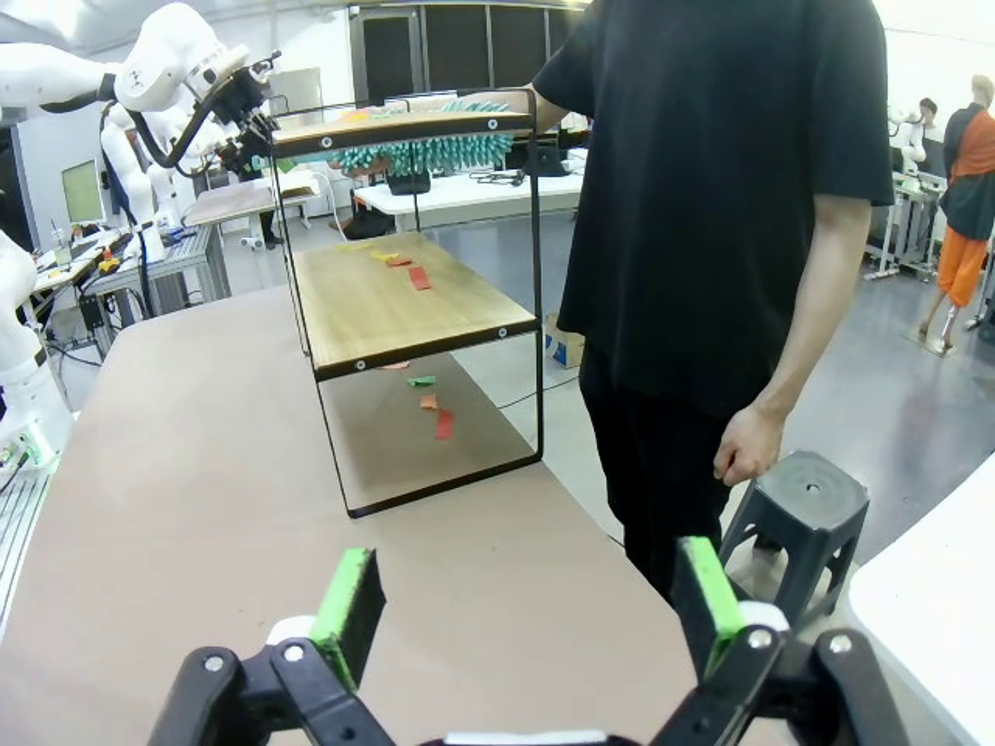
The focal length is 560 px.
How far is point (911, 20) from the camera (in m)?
3.228
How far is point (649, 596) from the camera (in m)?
0.420
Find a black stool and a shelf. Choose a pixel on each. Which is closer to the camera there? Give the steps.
Black stool: at (801, 505), depth ≈ 105.6 cm
Shelf: at (406, 303), depth ≈ 56.0 cm
Comparison: 56.0 < 105.6
Closer: shelf
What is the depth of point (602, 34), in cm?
63.6
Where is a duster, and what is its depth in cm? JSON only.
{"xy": [434, 153], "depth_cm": 45.5}
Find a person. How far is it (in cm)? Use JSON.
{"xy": [701, 233], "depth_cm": 56.1}
